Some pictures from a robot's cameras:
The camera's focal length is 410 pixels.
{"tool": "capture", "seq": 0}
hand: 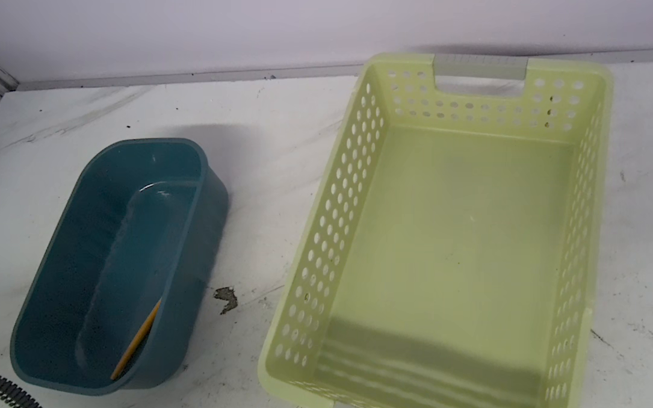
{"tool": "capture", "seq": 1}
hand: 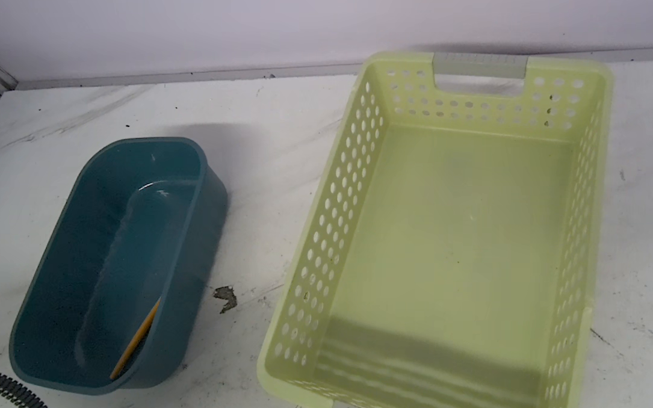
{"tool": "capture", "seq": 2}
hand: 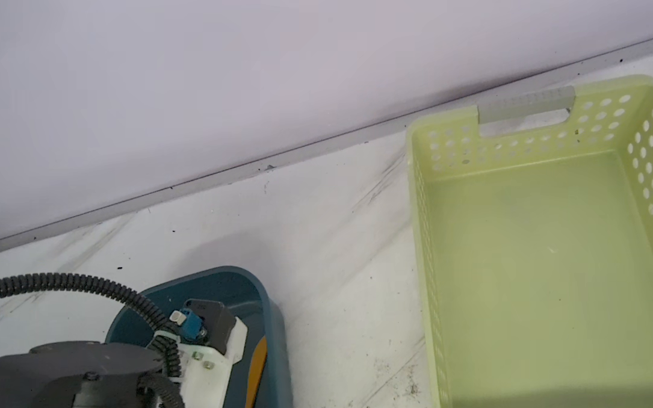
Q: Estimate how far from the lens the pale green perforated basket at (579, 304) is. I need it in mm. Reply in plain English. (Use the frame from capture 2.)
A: The camera is separated from the pale green perforated basket at (579, 304) by 327 millimeters.
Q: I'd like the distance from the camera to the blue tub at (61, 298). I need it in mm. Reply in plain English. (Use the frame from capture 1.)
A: Relative to the camera, the blue tub at (61, 298) sits at a depth of 451 millimeters.
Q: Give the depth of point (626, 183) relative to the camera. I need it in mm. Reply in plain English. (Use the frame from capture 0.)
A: The range from the camera to point (626, 183) is 339 millimeters.
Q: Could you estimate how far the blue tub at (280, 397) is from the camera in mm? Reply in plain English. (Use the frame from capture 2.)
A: The range from the camera to the blue tub at (280, 397) is 320 millimeters.
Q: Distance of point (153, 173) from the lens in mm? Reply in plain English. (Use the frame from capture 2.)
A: The z-distance from the camera to point (153, 173) is 544 millimeters.
